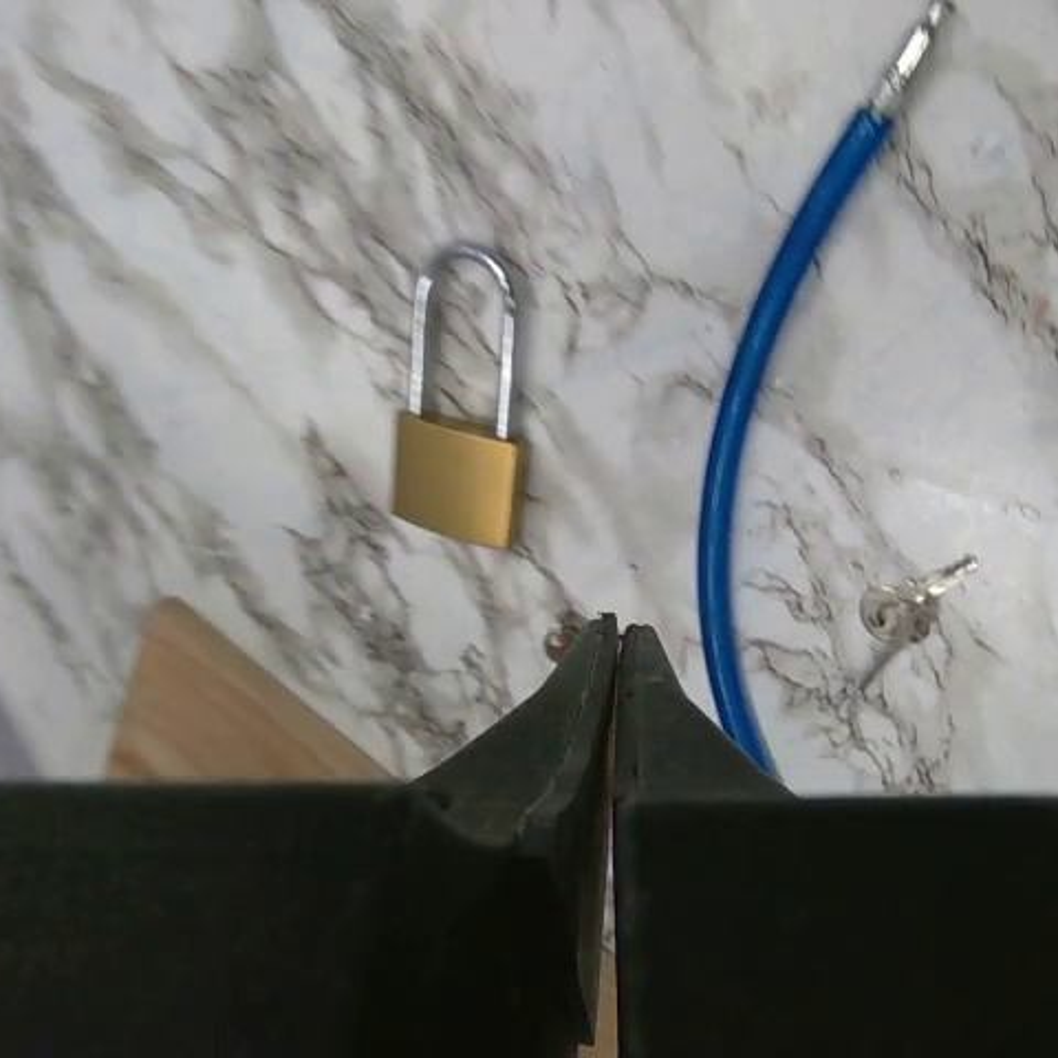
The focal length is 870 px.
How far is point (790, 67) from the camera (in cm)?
26.7
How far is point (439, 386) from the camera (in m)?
0.350
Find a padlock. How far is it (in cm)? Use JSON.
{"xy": [459, 472], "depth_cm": 34.1}
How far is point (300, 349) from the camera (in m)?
0.370
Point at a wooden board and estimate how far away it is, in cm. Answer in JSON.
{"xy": [203, 715], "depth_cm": 45.0}
